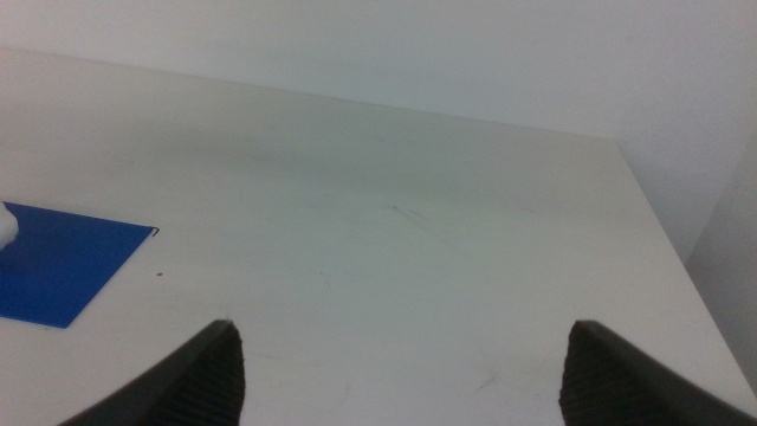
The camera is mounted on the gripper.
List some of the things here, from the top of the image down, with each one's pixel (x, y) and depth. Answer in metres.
1. blue mat: [57, 263], 0.328 m
2. white object: [373, 265], 0.364 m

